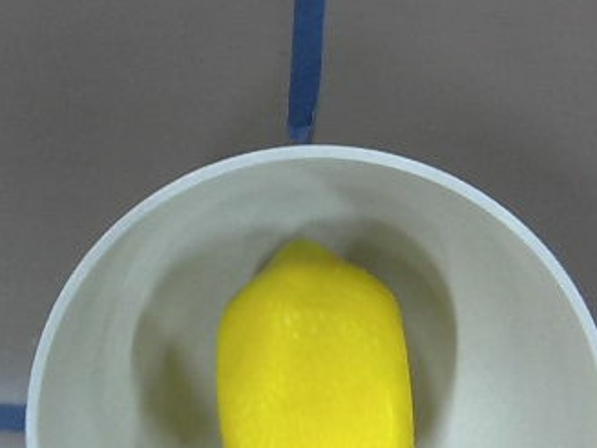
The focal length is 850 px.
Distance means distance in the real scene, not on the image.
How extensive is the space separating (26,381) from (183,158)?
0.094m

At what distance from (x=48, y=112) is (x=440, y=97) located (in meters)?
0.128

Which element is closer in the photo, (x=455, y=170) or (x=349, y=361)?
(x=349, y=361)

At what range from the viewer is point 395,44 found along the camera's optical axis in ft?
0.908

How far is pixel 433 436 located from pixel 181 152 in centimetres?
12.5

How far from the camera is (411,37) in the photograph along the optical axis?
27.7 cm

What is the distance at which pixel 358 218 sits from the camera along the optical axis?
26.1 centimetres

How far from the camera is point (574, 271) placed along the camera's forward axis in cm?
27.9

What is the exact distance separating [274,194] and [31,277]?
9.4 centimetres

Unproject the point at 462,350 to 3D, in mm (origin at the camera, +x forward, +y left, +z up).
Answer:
(271, -52, -40)

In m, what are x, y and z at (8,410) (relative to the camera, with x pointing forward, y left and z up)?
(0.286, 0.101, -0.064)

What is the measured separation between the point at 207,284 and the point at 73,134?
0.067m

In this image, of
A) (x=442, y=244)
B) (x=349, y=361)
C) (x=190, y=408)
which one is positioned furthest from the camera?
(x=190, y=408)

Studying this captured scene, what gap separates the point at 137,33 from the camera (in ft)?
0.915

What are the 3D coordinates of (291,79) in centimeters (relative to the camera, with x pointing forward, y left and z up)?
(27.9, 0.3, 4.6)

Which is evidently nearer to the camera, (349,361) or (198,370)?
(349,361)

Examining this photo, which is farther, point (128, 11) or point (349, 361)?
point (128, 11)

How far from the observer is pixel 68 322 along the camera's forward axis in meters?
0.215

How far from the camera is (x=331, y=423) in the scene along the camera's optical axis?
22.6cm

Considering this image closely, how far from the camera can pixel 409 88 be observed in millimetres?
277

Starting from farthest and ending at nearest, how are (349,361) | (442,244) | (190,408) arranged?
1. (190,408)
2. (442,244)
3. (349,361)

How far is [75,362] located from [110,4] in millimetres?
120

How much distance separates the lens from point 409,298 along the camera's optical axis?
0.893ft
